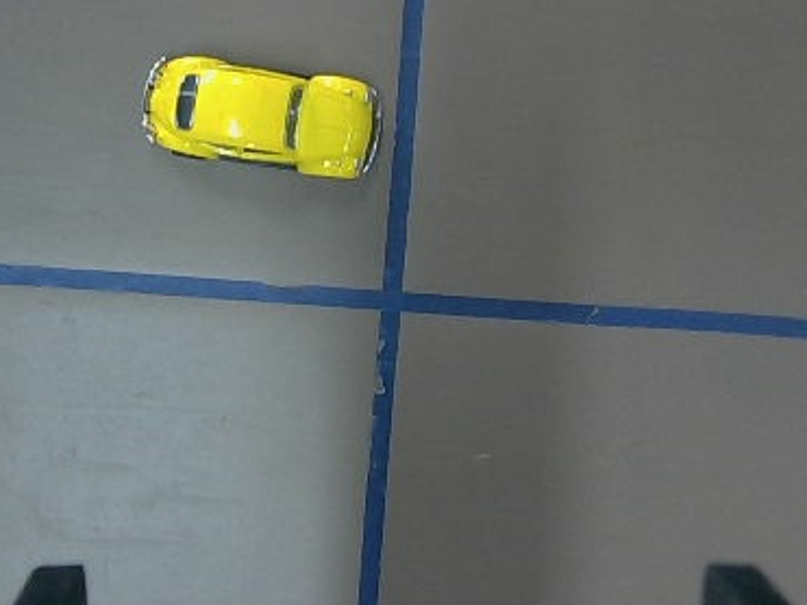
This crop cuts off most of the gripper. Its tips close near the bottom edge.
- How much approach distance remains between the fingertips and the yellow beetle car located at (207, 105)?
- Around 324 mm to go.
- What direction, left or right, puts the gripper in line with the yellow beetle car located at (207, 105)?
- I'd say left.
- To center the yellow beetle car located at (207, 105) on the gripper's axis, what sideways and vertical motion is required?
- Move the gripper 60 mm left and 81 mm up.
